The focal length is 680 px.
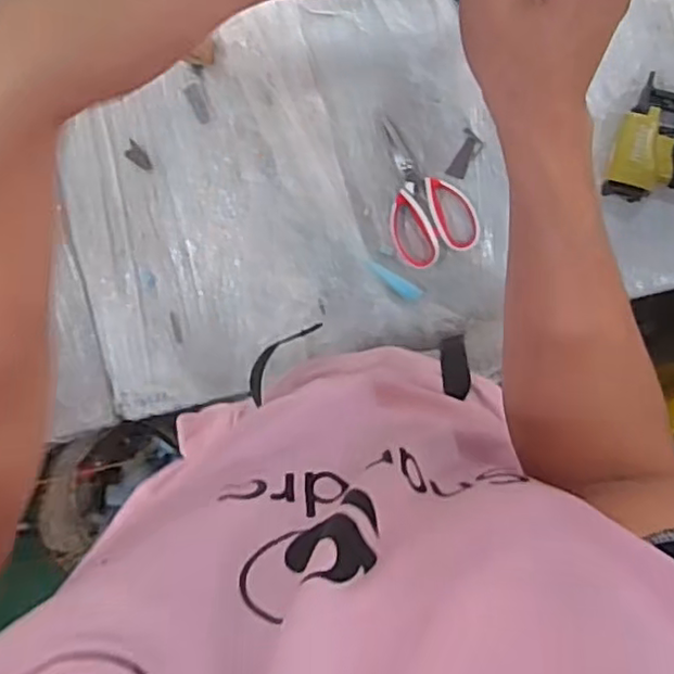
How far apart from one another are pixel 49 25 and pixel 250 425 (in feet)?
0.98

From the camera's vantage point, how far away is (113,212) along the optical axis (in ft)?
2.82

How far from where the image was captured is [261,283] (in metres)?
0.83

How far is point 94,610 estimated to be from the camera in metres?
0.28

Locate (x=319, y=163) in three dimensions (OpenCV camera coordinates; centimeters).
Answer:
(-1.8, -21.0, 78.6)

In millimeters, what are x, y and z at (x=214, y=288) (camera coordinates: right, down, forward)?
(-143, -69, 851)

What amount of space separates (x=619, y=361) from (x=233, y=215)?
0.57 meters

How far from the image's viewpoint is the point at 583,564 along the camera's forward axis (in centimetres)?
28.1

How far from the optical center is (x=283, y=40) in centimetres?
74.5

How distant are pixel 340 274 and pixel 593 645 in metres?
0.60

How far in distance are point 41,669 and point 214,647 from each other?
5.4 cm

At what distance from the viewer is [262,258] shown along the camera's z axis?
0.83 meters

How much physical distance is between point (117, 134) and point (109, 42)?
653mm

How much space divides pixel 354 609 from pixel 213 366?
634 millimetres

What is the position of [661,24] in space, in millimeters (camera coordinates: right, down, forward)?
(362, -349, 672)

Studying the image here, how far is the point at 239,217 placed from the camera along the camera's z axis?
818mm

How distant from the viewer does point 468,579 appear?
273 millimetres

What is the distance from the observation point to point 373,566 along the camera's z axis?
11.39 inches
